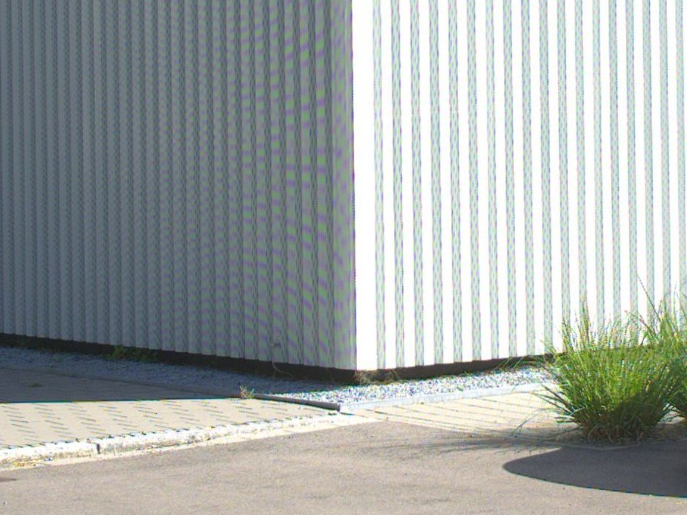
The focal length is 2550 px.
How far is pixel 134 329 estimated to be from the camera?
1678cm

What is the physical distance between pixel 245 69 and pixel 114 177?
5.42 feet

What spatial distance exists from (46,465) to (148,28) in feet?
15.3

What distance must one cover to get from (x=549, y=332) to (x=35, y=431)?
11.5ft

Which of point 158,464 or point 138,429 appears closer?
point 158,464

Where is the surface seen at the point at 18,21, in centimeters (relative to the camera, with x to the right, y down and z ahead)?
(-227, -164, 1778)

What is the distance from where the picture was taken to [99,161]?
672 inches

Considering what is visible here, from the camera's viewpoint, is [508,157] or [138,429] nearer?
[138,429]

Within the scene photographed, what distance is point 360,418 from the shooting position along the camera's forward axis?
14.0 m

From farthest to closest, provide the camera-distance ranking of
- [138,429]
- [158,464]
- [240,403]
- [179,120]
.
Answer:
[179,120] → [240,403] → [138,429] → [158,464]

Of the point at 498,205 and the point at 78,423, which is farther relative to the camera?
the point at 498,205

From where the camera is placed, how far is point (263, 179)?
51.2 ft

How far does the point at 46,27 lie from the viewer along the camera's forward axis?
17.6 m

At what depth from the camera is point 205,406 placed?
14.8 meters

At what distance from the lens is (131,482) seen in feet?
39.7

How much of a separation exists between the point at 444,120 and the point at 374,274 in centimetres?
103

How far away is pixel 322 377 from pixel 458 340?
2.90ft

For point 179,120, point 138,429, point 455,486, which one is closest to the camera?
point 455,486

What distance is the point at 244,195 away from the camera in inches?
619

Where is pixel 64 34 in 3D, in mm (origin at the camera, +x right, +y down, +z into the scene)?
(-1902, -1507, 17352)

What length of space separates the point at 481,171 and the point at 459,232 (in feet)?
1.34

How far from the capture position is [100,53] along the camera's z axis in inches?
670

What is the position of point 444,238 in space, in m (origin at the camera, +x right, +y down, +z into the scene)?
(0.60, -0.11, 15.09)
